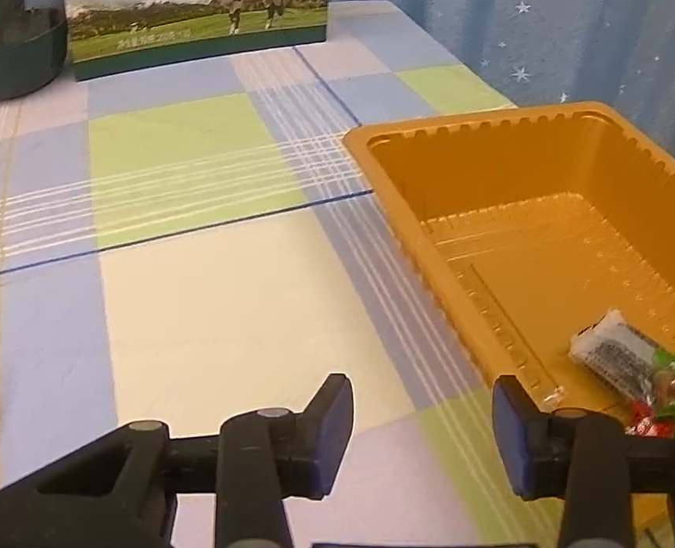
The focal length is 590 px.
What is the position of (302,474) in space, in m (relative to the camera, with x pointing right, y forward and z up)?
(-0.007, 0.096, -0.034)

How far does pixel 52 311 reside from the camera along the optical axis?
0.324 meters

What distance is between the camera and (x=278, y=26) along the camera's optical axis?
0.575 metres

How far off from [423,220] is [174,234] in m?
0.167

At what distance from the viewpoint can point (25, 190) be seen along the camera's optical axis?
40.2 centimetres

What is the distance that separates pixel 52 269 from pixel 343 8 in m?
0.517

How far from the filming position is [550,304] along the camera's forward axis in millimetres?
341

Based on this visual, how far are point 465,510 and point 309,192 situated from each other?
0.245 metres

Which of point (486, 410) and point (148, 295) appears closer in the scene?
point (486, 410)

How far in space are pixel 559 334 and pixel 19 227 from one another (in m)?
0.367

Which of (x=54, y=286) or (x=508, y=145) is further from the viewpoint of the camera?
(x=508, y=145)

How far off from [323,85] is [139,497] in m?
0.498

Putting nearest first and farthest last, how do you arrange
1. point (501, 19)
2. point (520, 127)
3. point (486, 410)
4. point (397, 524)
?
point (397, 524) → point (486, 410) → point (520, 127) → point (501, 19)

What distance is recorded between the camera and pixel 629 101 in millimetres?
963

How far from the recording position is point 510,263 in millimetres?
366

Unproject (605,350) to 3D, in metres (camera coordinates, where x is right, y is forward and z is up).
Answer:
(0.142, 0.289, -0.043)

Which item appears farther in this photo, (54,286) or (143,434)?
(54,286)

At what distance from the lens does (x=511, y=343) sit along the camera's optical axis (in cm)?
31.9

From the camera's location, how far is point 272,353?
0.314 meters

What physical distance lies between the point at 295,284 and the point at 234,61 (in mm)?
319

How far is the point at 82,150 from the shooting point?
0.440m

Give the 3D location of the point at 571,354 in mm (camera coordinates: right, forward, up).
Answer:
(128, 303, -46)

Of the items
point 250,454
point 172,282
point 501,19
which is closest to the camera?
point 250,454
